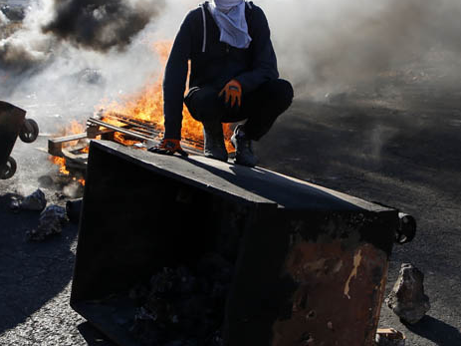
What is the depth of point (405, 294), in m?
3.443
